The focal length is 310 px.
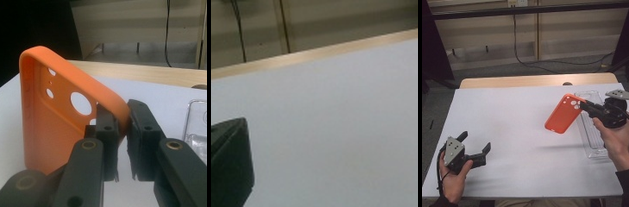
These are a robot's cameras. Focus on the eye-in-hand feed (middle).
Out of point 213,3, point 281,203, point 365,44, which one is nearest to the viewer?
point 281,203

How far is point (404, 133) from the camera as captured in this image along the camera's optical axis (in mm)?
275

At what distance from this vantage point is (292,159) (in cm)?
26.5

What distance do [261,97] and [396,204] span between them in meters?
0.21

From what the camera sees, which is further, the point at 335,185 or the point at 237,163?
the point at 335,185

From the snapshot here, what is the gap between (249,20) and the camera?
1.47m

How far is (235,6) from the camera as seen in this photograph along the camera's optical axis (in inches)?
55.67

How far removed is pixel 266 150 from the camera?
281 mm

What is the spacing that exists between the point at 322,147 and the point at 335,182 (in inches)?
1.82

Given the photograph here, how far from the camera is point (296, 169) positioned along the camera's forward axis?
254 mm

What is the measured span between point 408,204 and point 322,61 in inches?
10.84

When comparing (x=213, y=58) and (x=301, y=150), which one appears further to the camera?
(x=213, y=58)

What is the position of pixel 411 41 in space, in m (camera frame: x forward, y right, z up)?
(0.478, 0.157, 0.100)

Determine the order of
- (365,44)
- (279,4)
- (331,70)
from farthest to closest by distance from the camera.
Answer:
1. (279,4)
2. (365,44)
3. (331,70)

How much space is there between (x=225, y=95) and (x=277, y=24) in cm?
120.7

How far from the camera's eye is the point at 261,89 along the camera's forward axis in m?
0.39

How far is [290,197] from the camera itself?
8.95 inches

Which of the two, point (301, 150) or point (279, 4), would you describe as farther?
point (279, 4)

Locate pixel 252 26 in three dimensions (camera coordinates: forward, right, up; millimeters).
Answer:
(1489, -278, 358)

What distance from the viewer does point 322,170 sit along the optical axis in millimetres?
248

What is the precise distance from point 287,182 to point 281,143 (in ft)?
0.17

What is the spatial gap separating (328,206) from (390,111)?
13.3 centimetres

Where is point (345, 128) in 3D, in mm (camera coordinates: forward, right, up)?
(293, 31, -24)
